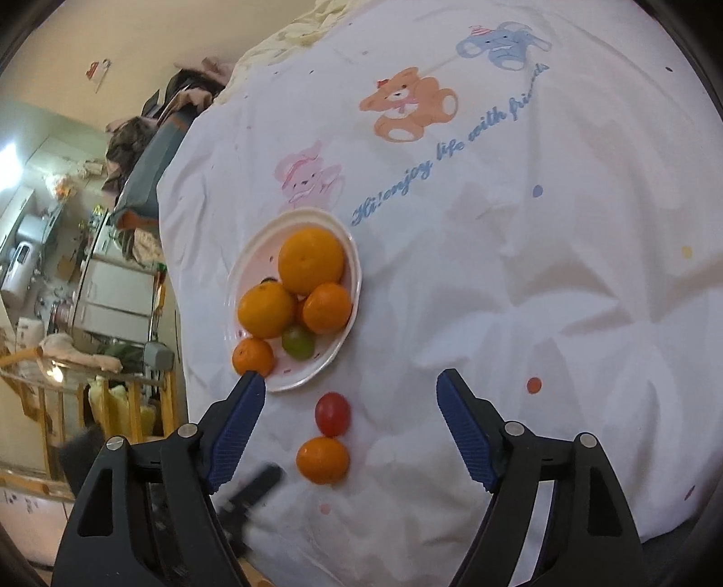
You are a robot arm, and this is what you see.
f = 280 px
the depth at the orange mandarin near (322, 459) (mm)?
Approx. 190 mm.
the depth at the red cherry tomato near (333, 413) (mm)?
Approx. 214 mm.
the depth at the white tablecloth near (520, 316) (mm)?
Approx. 165 mm.
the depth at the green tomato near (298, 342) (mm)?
Approx. 253 mm.
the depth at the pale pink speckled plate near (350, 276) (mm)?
Approx. 251 mm.
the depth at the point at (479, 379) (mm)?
Approx. 164 mm.
